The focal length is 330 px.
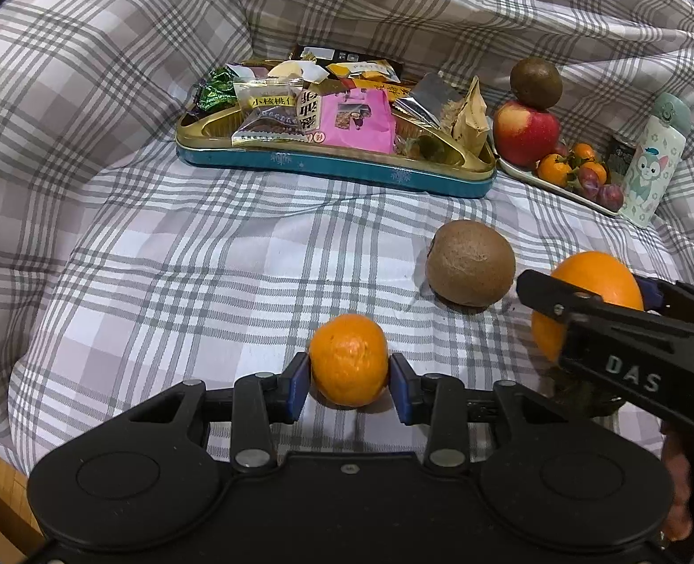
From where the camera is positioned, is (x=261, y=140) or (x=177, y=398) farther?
(x=261, y=140)

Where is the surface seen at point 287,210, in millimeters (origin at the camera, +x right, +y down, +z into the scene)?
(-45, -54, 241)

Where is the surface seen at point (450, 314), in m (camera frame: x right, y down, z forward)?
(0.066, 0.021, 0.203)

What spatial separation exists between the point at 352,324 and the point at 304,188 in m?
0.151

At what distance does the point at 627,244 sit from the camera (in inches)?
11.03

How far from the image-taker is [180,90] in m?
0.270

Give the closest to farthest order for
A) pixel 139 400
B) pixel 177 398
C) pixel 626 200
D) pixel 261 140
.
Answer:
pixel 177 398, pixel 139 400, pixel 261 140, pixel 626 200

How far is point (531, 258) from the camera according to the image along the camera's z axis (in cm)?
24.2

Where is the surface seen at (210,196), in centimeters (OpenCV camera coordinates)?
(-11.0, -6.9, 24.4)

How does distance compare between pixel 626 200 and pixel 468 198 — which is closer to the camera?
pixel 468 198

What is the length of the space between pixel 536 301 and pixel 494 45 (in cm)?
36.0

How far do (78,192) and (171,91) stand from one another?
5.38 inches

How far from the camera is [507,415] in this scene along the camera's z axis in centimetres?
7.4

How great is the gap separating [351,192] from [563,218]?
222 millimetres

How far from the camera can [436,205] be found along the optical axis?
0.253 meters

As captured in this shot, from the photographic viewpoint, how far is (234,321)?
0.184 metres

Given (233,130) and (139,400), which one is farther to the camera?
(233,130)

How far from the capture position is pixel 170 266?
0.655ft

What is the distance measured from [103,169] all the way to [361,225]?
0.245 m

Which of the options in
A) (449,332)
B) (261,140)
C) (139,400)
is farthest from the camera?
(261,140)

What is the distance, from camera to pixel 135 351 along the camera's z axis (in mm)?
163

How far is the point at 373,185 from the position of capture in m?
0.267

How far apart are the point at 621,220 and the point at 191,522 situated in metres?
0.462
